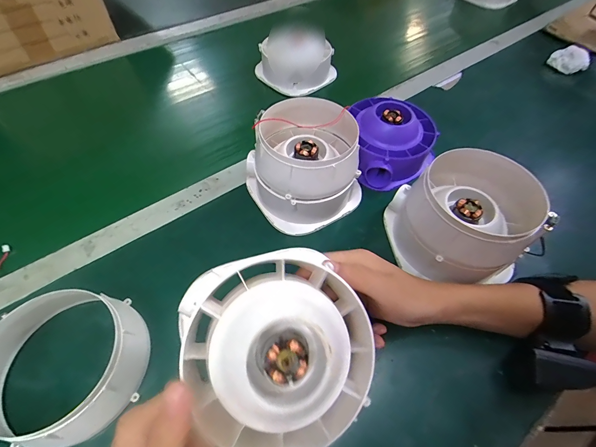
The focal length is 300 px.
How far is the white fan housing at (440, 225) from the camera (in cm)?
33.3
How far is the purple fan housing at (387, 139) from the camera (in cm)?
42.9
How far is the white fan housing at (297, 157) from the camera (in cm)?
37.5
